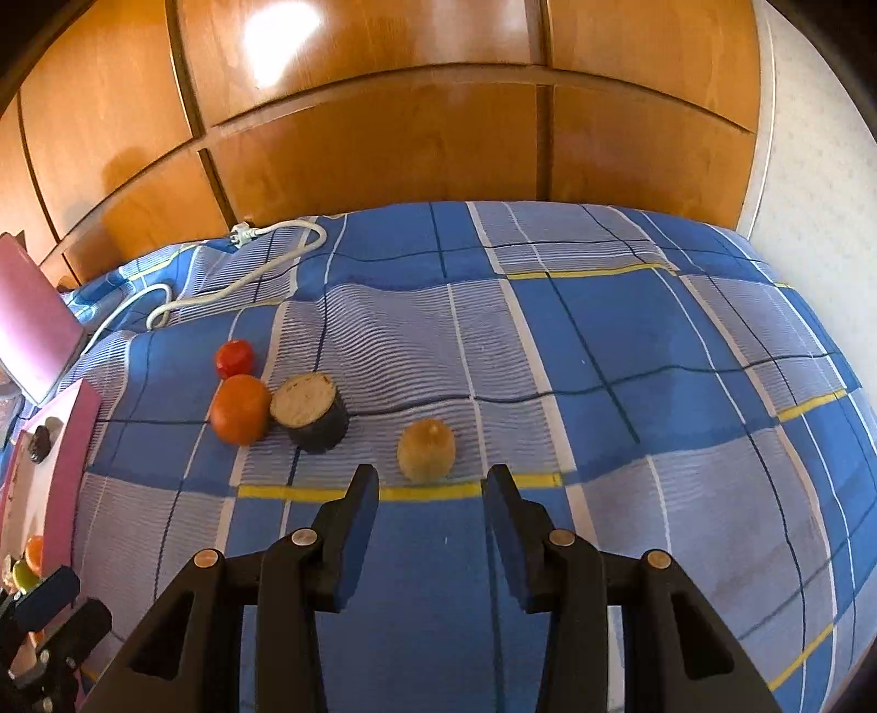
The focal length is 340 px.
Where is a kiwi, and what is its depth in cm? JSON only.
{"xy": [426, 451], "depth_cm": 13.8}
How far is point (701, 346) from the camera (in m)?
0.18
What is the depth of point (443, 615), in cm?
10.6
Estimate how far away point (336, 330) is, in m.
0.22
